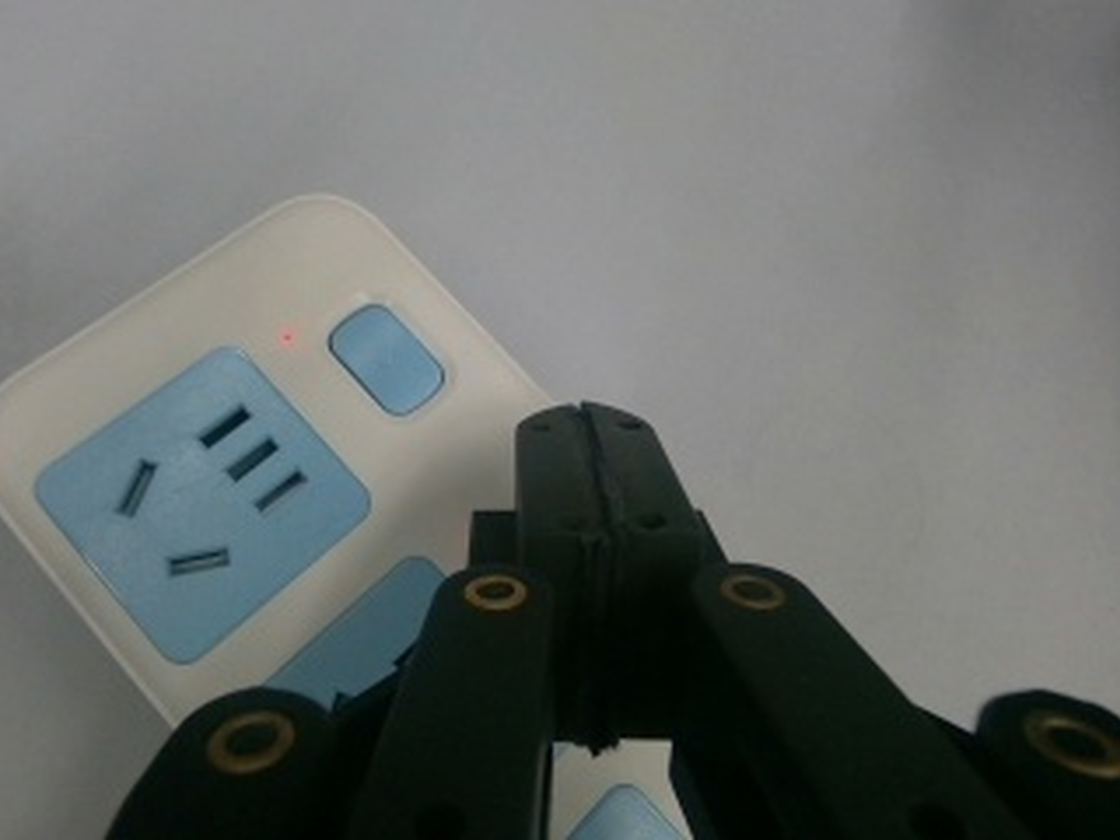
- Work out the camera-relative left/right, up/down and forward/back move that takes the small blue switch at (386, 362) to the spot where the tiny red light at (288, 334) is. [cm] Use signs: + is right and up and forward. Answer in JSON.
- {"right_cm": -1.5, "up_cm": 0.4, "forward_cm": -0.1}
- Is the small blue switch at (386, 362) too wide for the jaws at an opening of 2.3 cm? Answer in JSON.
- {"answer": false}
